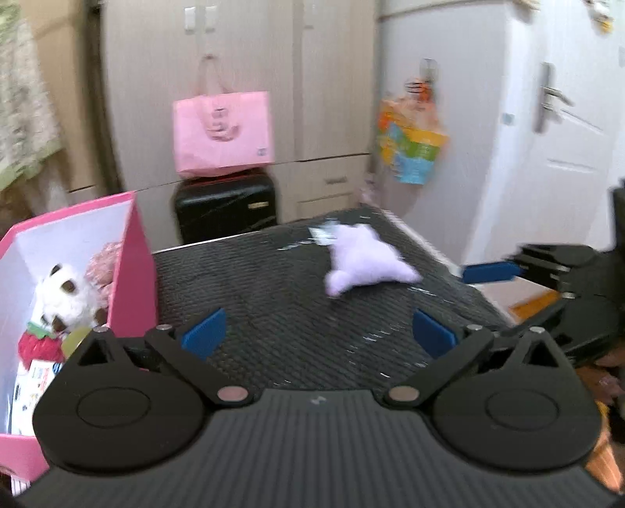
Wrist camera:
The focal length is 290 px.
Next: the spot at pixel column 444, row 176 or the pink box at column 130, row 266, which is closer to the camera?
The nearer one is the pink box at column 130, row 266.
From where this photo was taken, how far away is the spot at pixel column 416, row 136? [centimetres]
79.4 cm or so.
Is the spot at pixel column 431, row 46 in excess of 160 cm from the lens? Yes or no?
No
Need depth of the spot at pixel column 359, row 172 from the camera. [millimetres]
Approximately 1295 mm.
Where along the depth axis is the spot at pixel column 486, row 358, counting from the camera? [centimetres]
It's 7.6 cm away.
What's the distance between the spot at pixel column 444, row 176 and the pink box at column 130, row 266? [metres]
It's about 0.883 m.
